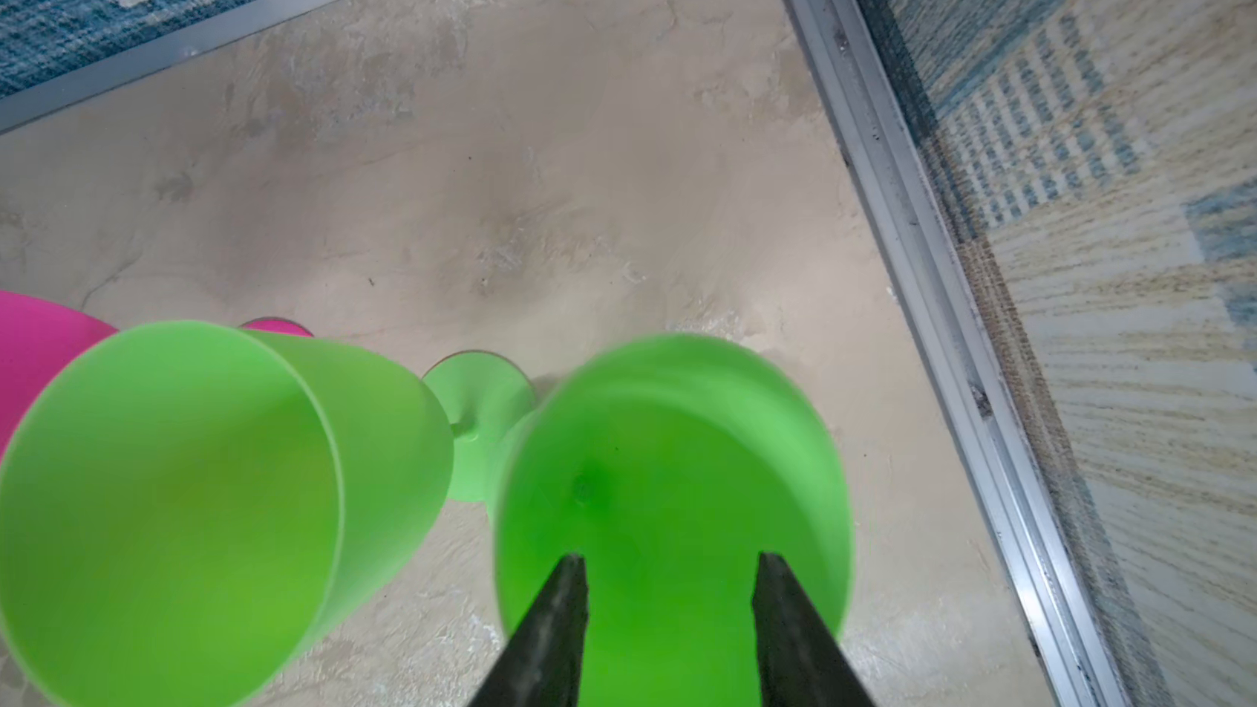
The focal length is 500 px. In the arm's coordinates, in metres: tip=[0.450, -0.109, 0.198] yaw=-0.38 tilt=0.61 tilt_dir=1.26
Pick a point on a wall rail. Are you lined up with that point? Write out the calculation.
Wall rail: at (929, 254)
Going straight down, the gripper lands at: (683, 454)
Error right in the picture ~ 0.161 m
Error up in the picture ~ 0.113 m
Picture right, in the arm's axes = (cos(yaw), sin(yaw)) = (cos(-0.38), sin(-0.38)) = (0.929, -0.371)
Picture up, in the arm's axes = (-sin(yaw), cos(yaw)) = (0.371, 0.929)
Move = error right * picture right + error up * picture up = 0.161 * (0.929, -0.371) + 0.113 * (0.371, 0.929) = (0.191, 0.045) m
New position = tip + move = (0.450, -0.109) + (0.191, 0.045) = (0.641, -0.064) m
Distance to move = sqrt(0.191**2 + 0.045**2) = 0.196 m
Lined up (within 0.02 m)? 0.196 >= 0.02, so no
